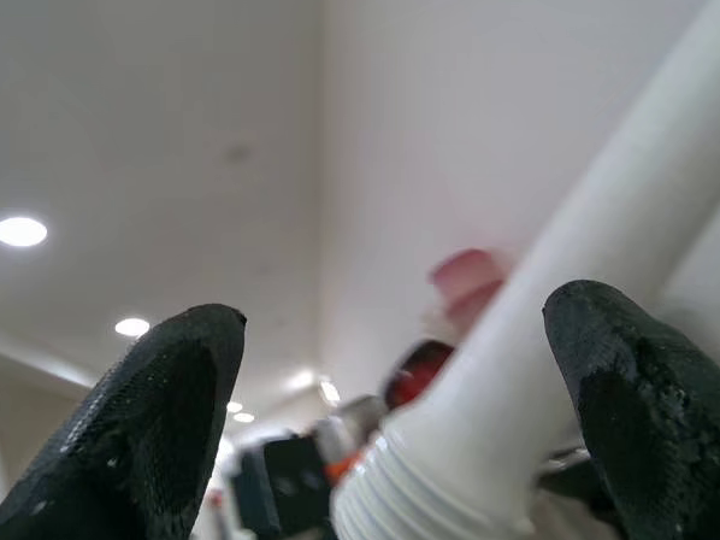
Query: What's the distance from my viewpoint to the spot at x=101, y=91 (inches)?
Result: Depth: 34.9 in.
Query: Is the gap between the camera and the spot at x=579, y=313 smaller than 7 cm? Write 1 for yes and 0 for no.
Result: 0
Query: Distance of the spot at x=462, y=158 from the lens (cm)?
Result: 82.9 cm.
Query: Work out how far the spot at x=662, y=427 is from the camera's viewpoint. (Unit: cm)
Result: I'd say 6.5 cm.
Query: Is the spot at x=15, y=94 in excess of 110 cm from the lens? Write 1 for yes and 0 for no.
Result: 0
